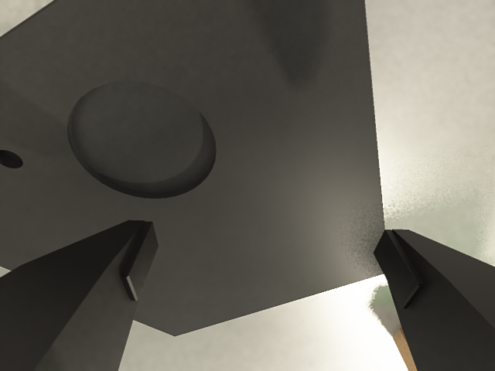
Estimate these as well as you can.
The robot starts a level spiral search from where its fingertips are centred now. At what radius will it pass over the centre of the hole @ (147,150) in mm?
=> 49mm
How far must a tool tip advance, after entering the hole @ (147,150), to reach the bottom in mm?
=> 3mm
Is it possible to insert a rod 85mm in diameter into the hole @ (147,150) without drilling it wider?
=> no
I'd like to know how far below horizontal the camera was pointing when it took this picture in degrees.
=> 46°
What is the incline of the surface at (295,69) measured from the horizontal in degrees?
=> 0°
